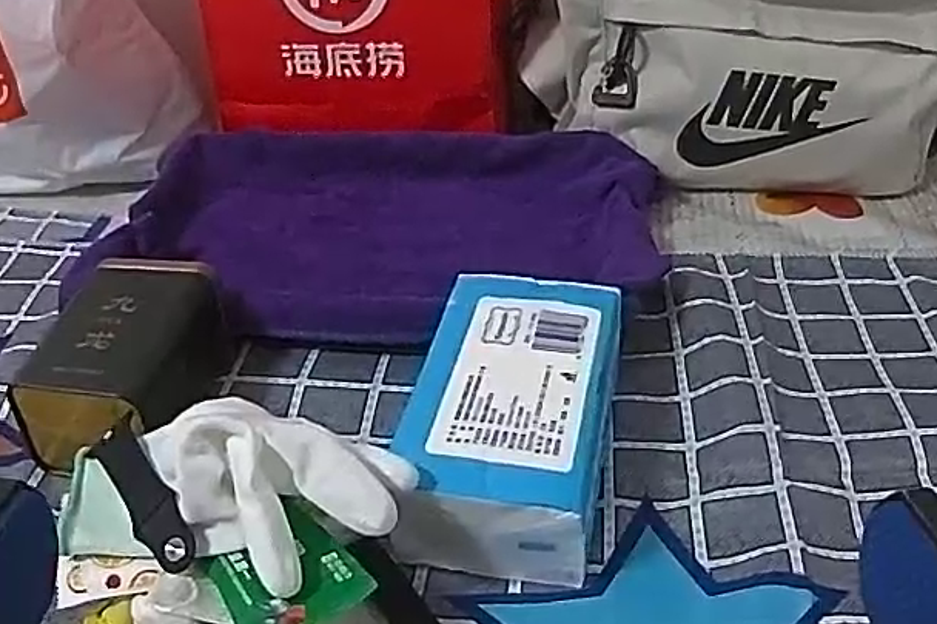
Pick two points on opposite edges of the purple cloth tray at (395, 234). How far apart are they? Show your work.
Actual size ≈ 36.0 cm
Opposite edges: (94, 241), (652, 238)
Size in pixels = √((652 - 94)² + (241 - 238)²) = 558 px
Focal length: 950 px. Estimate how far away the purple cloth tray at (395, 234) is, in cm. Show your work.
Distance = focal length × actual size / size in pixels = 950 × 36.0 / 558 = 61.3 cm
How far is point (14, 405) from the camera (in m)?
0.443
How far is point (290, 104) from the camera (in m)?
0.729
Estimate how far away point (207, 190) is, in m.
0.698
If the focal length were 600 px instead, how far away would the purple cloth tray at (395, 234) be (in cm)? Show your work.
Distance = focal length × actual size / size in pixels = 600 × 36.0 / 558 = 38.7 cm
